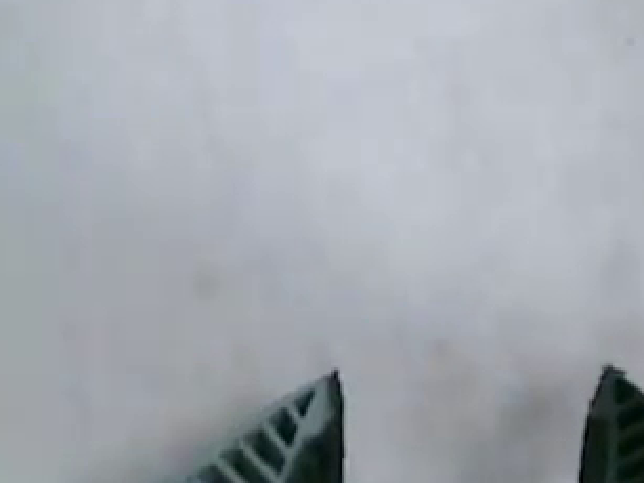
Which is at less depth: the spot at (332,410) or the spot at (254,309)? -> The spot at (332,410)
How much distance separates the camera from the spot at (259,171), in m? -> 0.142 metres
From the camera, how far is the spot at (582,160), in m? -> 0.138 metres
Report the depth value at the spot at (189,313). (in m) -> 0.146 metres
